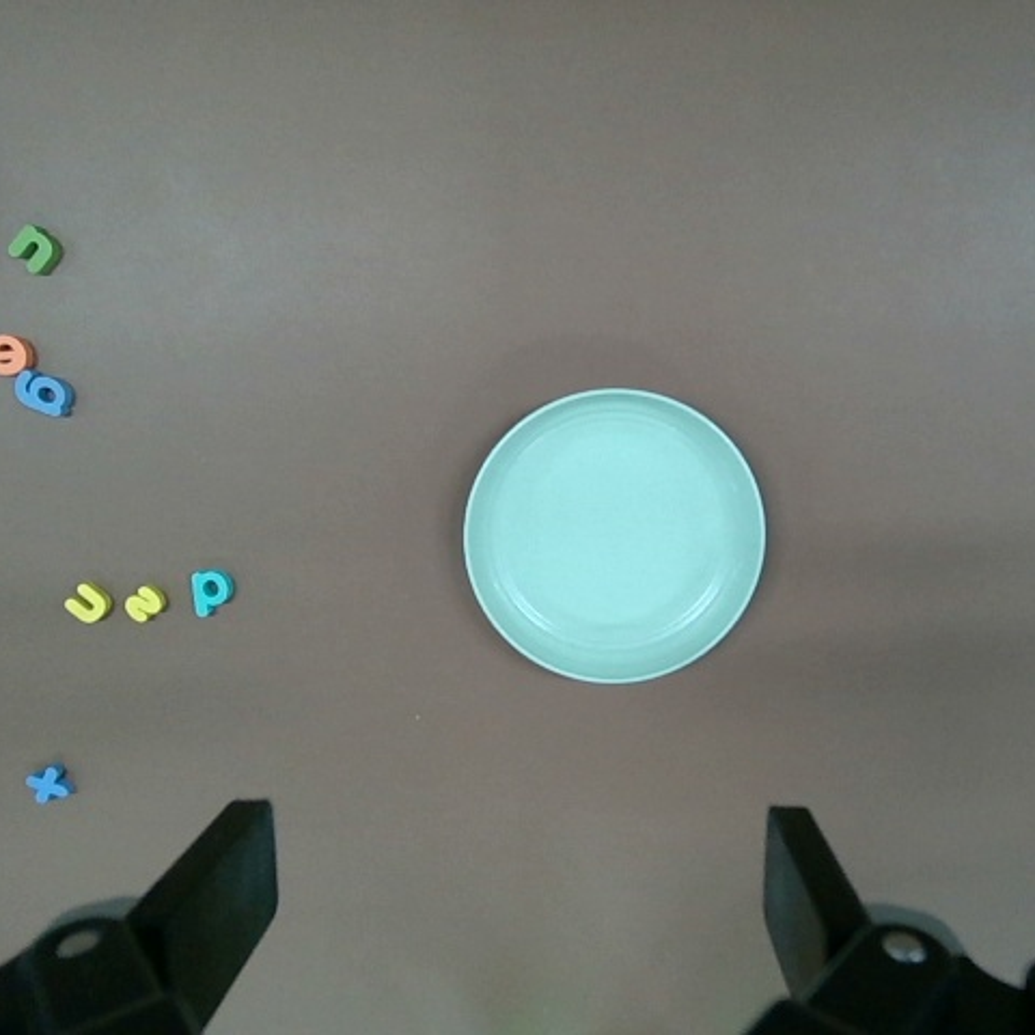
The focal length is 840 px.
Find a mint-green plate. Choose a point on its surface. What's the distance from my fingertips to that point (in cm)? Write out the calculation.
Where the fingertips would meet: at (528, 824), depth ~ 16.4 cm
Mint-green plate: at (613, 527), depth ~ 56.8 cm
Ahead = object depth - fingertip depth = 56.8 - 16.4 = 40.4 cm
Right of the fingertips ~ 3.1 cm
Down from the fingertips ~ -5.5 cm
Straight-line distance = sqrt(ahead**2 + right**2 + down**2) = sqrt(40.4**2 + 3.1**2 + (-5.5)**2) = 40.9 cm
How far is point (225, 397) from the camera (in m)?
0.555
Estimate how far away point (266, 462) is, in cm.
56.4
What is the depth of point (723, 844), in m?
0.618
